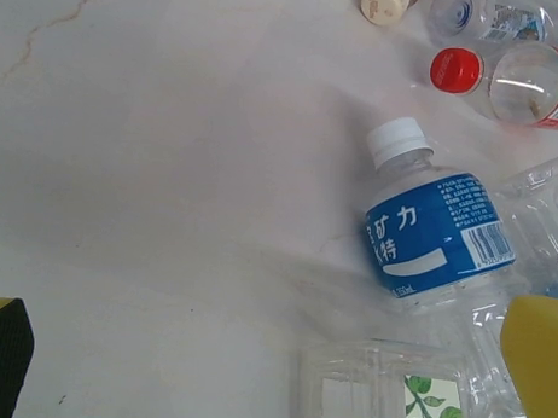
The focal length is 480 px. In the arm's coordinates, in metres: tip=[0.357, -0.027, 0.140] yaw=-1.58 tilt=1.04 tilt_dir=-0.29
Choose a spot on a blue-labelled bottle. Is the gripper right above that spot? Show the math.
Blue-labelled bottle: at (434, 228)
Spot straight below the gripper: (132, 372)
Offset right in the picture ≈ 0.121 m
Offset up in the picture ≈ 0.061 m
Picture right, in the arm's axes = (cos(yaw), sin(yaw)) = (cos(-1.58), sin(-1.58)) = (-0.009, -1.000)
Picture up, in the arm's axes = (-sin(yaw), cos(yaw)) = (1.000, -0.009)
Move = offset right × picture right + offset up × picture up = 0.121 × (-0.009, -1.000) + 0.061 × (1.000, -0.009) = (0.060, -0.122) m
New position = tip + move = (0.357, -0.027) + (0.060, -0.122) = (0.417, -0.149) m
Length of the move = √(0.060² + (-0.122)²) = 0.136 m
Lined up (within 0.02 m)? 0.136 ≥ 0.02, so no
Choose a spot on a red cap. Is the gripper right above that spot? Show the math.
Red cap: at (455, 69)
Spot straight below the gripper: (132, 372)
Offset right in the picture ≈ 0.176 m
Offset up in the picture ≈ 0.182 m
Picture right, in the arm's axes = (cos(yaw), sin(yaw)) = (cos(-1.58), sin(-1.58)) = (-0.009, -1.000)
Picture up, in the arm's axes = (-sin(yaw), cos(yaw)) = (1.000, -0.009)
Move = offset right × picture right + offset up × picture up = 0.176 × (-0.009, -1.000) + 0.182 × (1.000, -0.009) = (0.180, -0.178) m
New position = tip + move = (0.357, -0.027) + (0.180, -0.178) = (0.537, -0.205) m
Length of the move = √(0.180² + (-0.178)²) = 0.253 m
Lined up (within 0.02 m)? 0.253 ≥ 0.02, so no
